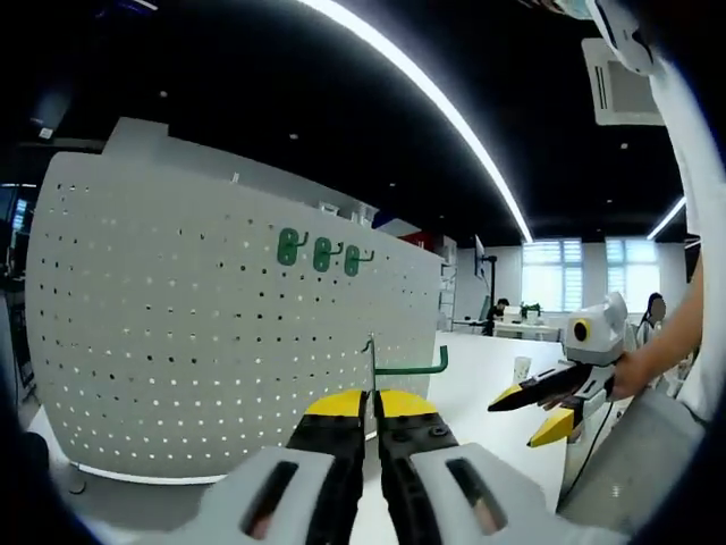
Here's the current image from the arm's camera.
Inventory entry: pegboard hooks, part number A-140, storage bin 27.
> How far does the white table located at (482, 380) lie from the point of view of this shot?
In camera coordinates, the white table located at (482, 380) has a depth of 27.9 inches.
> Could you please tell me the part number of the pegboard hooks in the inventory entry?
A-140
> Check if pixel (202, 321) is closer to camera than pixel (550, 250). True or false?
true
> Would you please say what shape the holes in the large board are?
Round
> Quick one: depth of the white perforated board located at (227, 341)?
The white perforated board located at (227, 341) lies at roughly 8.7 inches from the camera.
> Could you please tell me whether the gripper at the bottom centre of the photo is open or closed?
Closed, holding a green hook
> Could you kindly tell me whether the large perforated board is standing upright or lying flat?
Standing upright
